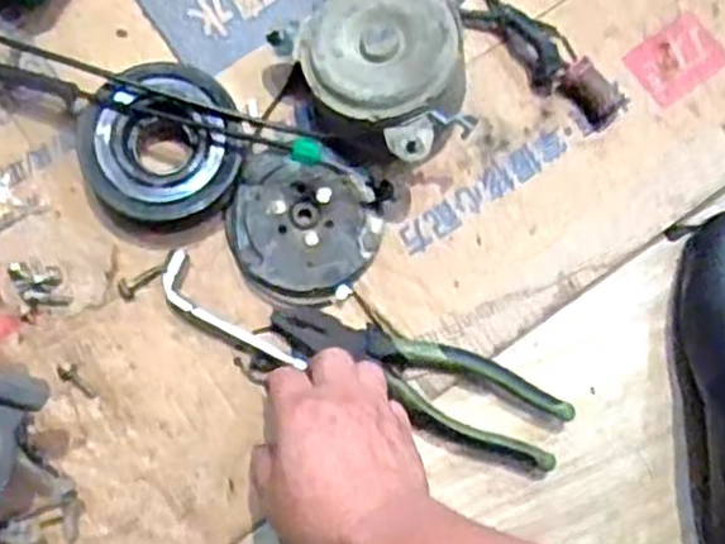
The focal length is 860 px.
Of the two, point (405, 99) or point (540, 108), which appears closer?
point (405, 99)

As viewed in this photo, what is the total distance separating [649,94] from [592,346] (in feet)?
0.586

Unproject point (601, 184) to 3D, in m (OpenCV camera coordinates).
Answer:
(0.162, -0.060, 0.594)

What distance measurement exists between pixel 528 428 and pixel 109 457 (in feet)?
0.901

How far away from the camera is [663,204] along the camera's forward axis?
58.9cm

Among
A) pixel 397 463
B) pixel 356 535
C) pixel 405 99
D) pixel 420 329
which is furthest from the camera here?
pixel 420 329

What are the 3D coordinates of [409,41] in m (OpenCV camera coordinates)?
(0.028, -0.141, 0.529)

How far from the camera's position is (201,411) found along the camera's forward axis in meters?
0.555

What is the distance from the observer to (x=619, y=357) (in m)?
0.593

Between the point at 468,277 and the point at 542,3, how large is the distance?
200mm

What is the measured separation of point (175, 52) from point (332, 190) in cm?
14.8

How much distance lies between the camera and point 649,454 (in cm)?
58.0

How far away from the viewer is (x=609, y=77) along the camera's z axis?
2.006 feet

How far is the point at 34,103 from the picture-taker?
588 millimetres

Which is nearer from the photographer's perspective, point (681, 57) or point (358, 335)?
point (358, 335)

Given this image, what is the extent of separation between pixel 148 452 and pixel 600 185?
1.143 ft

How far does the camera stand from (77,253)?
56.7cm

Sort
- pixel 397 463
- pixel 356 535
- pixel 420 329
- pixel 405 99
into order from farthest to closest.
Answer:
pixel 420 329
pixel 405 99
pixel 397 463
pixel 356 535

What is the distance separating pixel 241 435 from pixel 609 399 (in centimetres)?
24.5

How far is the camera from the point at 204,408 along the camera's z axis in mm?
555

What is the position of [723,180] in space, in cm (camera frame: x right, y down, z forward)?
(24.1, -6.1, 59.1)

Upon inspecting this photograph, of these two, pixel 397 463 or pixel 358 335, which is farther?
pixel 358 335

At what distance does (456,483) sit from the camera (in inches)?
22.37
